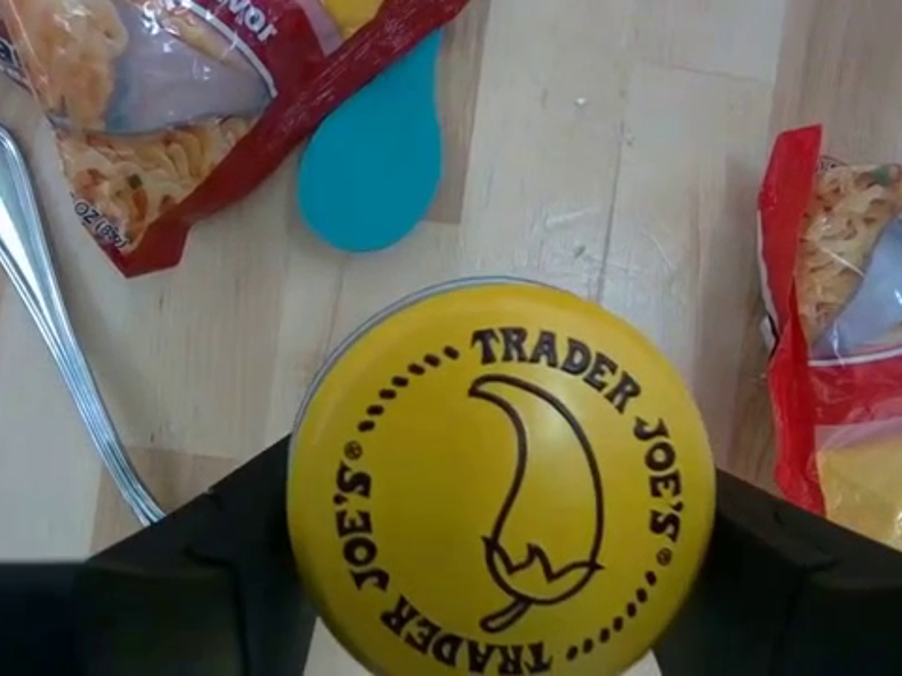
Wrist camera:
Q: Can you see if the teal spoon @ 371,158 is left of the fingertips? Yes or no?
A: yes
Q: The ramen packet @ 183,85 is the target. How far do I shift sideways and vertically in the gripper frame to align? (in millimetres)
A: 61 left, 61 up
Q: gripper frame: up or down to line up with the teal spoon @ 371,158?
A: up
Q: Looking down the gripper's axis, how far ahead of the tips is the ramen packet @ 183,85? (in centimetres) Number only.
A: 4.5
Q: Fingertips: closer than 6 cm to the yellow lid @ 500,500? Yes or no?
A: yes
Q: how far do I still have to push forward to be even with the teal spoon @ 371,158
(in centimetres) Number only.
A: 7.4
